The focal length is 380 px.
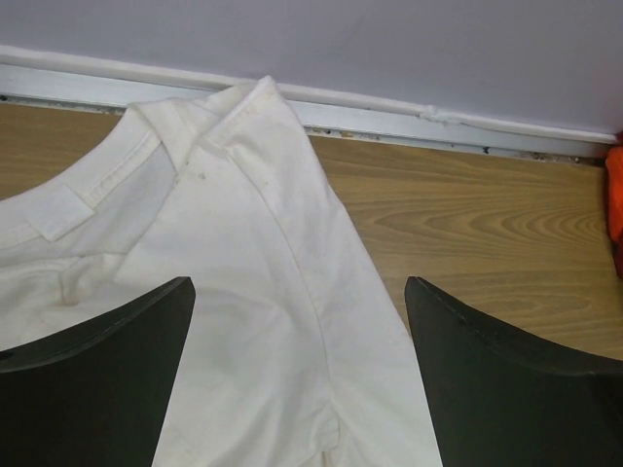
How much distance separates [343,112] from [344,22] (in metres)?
0.10

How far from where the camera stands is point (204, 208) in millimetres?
265

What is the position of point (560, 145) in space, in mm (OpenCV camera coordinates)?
(259, -98, 396)

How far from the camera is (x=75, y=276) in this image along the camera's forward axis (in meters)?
0.24

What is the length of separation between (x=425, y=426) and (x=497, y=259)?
0.512ft

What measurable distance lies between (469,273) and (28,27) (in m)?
0.35

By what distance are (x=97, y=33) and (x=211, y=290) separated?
0.569 feet

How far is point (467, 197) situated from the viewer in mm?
335

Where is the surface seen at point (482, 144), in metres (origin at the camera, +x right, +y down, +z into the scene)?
(0.163, -0.091, 0.368)

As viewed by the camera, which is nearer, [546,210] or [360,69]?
[360,69]

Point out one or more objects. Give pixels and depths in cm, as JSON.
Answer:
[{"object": "shoulder fabric", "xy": [253, 243], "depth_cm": 27.4}]

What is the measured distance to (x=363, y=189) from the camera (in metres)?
0.30

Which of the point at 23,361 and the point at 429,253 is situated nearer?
the point at 23,361

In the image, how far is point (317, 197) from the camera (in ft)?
0.93

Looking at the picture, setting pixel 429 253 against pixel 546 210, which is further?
pixel 546 210

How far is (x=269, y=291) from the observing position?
0.899 ft

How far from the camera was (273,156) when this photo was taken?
27.2 cm

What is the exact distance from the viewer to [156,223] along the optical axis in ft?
0.84
